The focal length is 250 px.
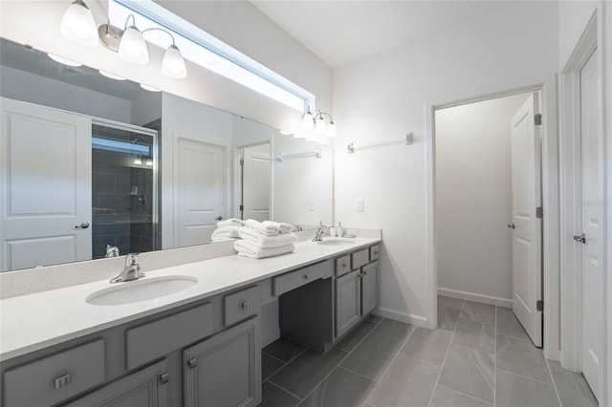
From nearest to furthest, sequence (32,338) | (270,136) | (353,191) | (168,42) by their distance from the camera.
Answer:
(32,338), (168,42), (270,136), (353,191)

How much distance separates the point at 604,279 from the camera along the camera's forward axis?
106 cm

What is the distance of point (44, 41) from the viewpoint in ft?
3.47

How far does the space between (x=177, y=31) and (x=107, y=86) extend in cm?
61

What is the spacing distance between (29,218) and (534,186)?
3017 millimetres

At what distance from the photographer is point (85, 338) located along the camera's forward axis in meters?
0.74

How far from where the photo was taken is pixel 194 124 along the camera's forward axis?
1563 millimetres

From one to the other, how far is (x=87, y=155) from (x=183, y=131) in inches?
19.4

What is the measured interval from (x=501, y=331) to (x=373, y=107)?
2.33 meters

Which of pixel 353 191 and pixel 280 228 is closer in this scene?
pixel 280 228

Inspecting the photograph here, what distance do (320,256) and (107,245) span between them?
1159mm

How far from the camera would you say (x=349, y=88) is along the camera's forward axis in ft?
8.94

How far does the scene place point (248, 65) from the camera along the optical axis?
196 cm

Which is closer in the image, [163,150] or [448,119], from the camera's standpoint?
[163,150]

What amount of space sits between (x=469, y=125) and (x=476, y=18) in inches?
44.8

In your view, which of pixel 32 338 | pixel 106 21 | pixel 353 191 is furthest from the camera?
pixel 353 191

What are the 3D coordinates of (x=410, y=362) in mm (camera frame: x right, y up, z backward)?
(728, -1107, -1756)

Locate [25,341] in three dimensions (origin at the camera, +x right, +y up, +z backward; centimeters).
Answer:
(-71, -35, -64)

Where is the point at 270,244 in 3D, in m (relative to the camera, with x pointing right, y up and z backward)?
(-0.23, -0.27, -1.65)

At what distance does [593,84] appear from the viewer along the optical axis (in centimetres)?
142

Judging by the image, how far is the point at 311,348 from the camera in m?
1.92

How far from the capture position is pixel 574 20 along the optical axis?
1.46 meters

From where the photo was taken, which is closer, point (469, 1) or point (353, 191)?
point (469, 1)
